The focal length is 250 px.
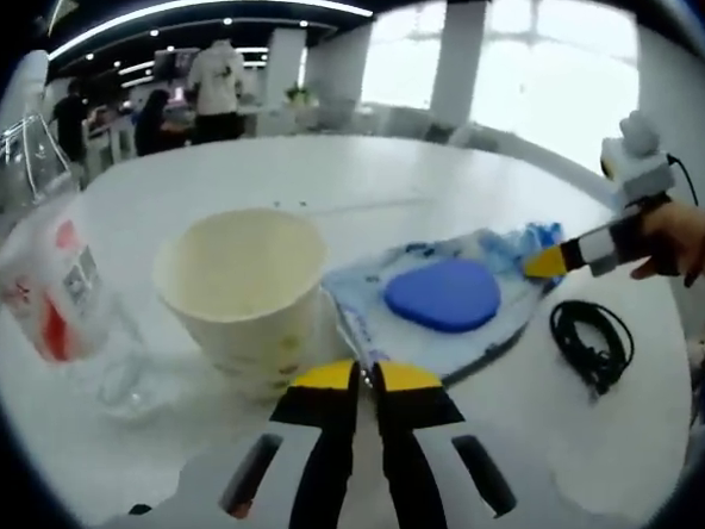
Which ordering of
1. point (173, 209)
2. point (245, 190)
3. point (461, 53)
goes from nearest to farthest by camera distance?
1. point (173, 209)
2. point (245, 190)
3. point (461, 53)

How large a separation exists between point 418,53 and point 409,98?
2.349 ft

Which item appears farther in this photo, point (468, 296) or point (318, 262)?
point (468, 296)

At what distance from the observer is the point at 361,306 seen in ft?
0.543

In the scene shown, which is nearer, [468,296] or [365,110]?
[468,296]

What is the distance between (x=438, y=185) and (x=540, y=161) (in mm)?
2095

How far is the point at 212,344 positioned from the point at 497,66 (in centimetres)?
299.3

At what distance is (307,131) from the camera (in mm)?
2664

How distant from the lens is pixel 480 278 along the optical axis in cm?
19.9

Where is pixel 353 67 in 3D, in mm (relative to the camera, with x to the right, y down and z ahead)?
(-34, -3633, 3636)

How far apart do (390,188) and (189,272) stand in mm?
355

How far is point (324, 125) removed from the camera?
101.57 inches

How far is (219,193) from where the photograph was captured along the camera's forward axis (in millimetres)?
322

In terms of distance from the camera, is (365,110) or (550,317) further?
(365,110)

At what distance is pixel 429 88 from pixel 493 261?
327.6 cm

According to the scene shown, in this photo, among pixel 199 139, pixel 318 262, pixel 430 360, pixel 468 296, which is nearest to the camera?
pixel 318 262

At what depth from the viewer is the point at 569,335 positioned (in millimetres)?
153

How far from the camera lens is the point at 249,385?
10.1 centimetres

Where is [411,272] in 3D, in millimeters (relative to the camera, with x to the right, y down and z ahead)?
(48, 6, 201)

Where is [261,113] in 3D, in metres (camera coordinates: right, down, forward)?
(-1.001, -1.601, 2.241)

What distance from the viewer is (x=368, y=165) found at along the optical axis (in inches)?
20.40

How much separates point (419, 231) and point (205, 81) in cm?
239.2

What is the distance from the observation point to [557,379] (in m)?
0.126
